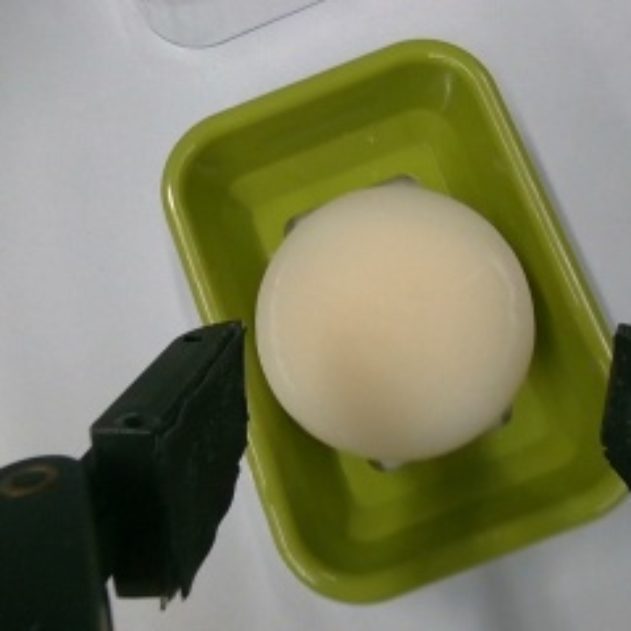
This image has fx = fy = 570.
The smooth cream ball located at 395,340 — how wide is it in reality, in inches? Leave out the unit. 2.5
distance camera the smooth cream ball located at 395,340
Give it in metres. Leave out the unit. 0.127
